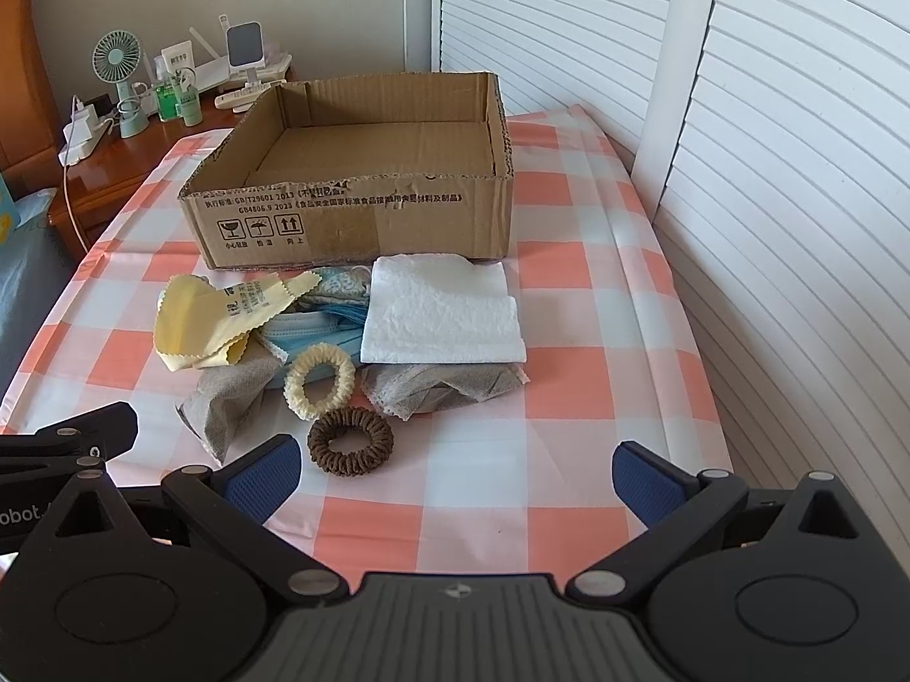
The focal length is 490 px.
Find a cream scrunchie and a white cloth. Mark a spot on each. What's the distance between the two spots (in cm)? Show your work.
Cream scrunchie: pixel (320, 354), depth ≈ 27.8 cm
White cloth: pixel (436, 308), depth ≈ 30.9 cm
Offset in the image plane ≈ 7.3 cm
Depth offset = 30.9 - 27.8 = 3.1 cm
Total distance = √(offset in the image plane² + depth offset²) = √(7.3² + 3.1²) = 7.9 cm
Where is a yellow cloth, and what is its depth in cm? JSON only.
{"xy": [201, 328], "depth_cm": 28.5}
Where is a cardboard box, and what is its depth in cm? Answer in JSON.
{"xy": [273, 205], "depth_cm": 32.5}
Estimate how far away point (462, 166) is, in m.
0.451
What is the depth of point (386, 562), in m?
0.227
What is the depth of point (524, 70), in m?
0.696
